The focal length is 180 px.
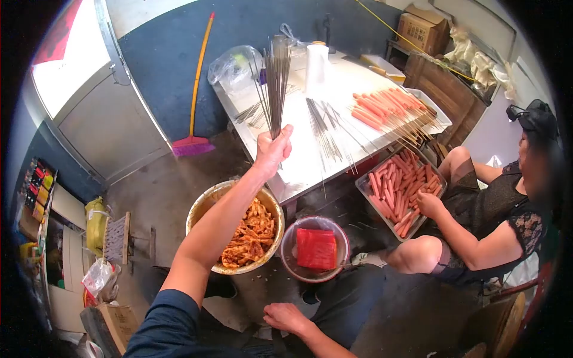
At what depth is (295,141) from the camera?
51.7 centimetres

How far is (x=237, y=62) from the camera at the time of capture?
26.02 inches

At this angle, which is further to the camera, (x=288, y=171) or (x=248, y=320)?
(x=248, y=320)

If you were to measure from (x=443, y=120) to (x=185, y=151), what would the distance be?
5.045ft

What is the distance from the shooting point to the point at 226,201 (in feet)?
1.109

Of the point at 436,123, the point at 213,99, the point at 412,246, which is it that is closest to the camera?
the point at 412,246

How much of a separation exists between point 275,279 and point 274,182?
1.692 ft

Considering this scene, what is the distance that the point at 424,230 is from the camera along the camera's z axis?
57.9 centimetres

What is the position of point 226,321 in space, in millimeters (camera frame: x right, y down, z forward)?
(-256, 605, 602)

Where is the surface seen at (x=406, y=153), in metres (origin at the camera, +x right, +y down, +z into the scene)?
(0.588, -0.145, 0.740)

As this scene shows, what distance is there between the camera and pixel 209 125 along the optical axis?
1053mm

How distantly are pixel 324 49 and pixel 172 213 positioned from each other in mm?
1105

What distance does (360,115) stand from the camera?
1.827ft

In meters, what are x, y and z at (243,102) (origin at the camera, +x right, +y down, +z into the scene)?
(-0.160, -0.310, 0.636)

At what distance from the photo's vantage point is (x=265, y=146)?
374mm

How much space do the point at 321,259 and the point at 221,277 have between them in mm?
439

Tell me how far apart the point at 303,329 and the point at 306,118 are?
597 millimetres

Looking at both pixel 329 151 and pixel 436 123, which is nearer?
pixel 329 151

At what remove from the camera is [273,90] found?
36.4 cm

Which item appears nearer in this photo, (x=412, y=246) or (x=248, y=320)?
(x=412, y=246)

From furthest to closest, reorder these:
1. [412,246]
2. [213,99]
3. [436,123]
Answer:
1. [213,99]
2. [436,123]
3. [412,246]

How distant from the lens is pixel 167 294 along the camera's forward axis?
0.184m

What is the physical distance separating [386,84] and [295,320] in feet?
3.075
